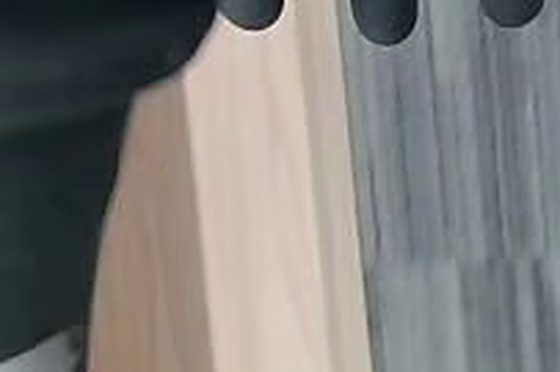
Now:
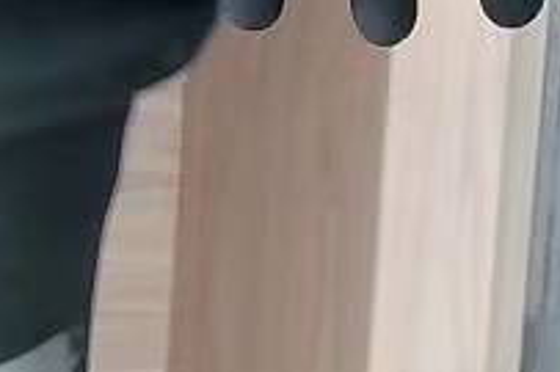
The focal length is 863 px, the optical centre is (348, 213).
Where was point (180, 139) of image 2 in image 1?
out of view
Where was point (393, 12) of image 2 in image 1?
on the gripper
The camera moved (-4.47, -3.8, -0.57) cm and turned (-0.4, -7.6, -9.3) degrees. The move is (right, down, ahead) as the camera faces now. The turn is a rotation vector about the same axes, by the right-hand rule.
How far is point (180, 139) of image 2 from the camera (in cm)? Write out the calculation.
In image 1: out of view, so can't triangulate
Depth by eye ≈ 82.7 cm
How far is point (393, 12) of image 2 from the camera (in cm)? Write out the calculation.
In image 1: it moves with the camera, so can't triangulate
Depth by eye ≈ 18.1 cm
